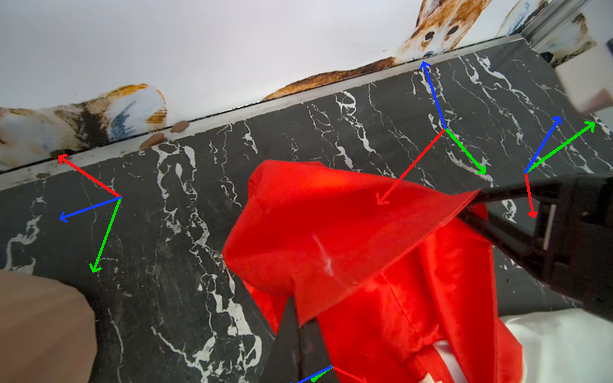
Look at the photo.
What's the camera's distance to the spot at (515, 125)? 29.9 cm.
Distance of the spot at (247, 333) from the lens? 17.9 cm.
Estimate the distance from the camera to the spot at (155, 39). 17.5 cm.
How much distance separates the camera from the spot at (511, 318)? 20.6 cm.
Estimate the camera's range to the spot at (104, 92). 19.3 cm.
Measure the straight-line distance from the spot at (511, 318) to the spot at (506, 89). 30.0 cm.
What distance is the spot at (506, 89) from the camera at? 32.2 cm.
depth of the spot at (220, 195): 21.4 cm.
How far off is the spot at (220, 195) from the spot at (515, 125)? 40.1 cm.
